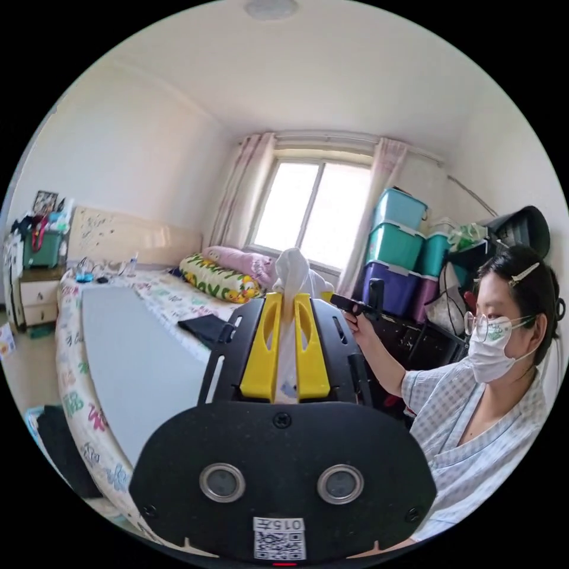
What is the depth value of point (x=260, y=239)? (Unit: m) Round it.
It's about 2.59 meters away.
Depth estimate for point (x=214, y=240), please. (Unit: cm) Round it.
247 centimeters or so.
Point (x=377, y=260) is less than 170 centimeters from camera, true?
Yes
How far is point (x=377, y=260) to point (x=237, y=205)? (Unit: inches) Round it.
Around 84 inches, point to point.
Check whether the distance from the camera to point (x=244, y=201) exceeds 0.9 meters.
Yes
